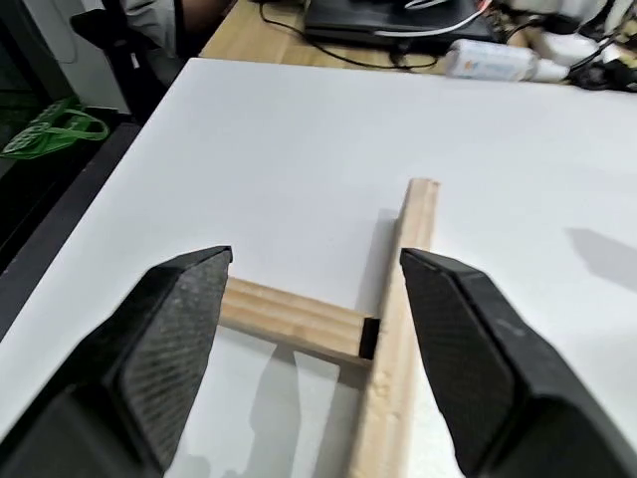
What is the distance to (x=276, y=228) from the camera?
0.223 metres

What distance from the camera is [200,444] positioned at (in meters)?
0.146

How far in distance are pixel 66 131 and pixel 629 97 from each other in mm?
1673

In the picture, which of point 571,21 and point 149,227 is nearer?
point 149,227

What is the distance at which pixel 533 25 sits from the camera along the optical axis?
41.5cm

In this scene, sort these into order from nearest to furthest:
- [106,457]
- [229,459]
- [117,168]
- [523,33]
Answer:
1. [106,457]
2. [229,459]
3. [117,168]
4. [523,33]

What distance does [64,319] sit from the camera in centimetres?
17.7

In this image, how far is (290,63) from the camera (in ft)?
1.271

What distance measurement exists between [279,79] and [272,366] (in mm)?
312

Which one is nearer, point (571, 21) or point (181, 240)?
point (181, 240)

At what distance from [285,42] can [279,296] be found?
0.404 m

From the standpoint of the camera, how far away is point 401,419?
0.398 feet

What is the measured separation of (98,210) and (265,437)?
0.651 ft

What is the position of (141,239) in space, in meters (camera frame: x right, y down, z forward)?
(-0.123, -0.005, 0.212)

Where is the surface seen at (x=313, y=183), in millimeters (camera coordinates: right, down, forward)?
(-3, -53, 251)

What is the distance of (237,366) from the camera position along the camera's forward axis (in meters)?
0.167

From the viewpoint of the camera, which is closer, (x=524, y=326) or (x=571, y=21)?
(x=524, y=326)

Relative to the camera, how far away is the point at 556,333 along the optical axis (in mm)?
181

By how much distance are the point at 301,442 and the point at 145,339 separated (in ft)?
0.408

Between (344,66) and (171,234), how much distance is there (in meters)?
0.313

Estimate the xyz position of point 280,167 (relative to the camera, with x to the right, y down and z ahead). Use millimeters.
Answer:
(-32, -68, 260)

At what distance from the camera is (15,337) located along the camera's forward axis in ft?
0.561

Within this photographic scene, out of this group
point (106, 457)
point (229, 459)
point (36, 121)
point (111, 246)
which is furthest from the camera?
point (36, 121)
